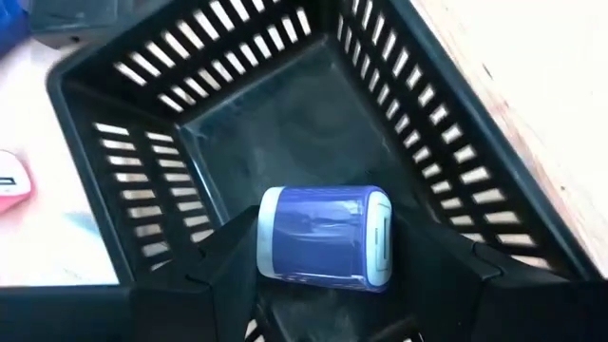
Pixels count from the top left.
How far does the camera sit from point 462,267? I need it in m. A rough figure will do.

0.06 metres

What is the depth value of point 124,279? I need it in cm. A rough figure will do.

10 centimetres

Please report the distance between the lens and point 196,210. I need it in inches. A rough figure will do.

6 inches

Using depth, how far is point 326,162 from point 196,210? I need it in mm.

63 millimetres

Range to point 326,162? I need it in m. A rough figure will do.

0.14 metres

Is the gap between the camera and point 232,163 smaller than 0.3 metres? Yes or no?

Yes

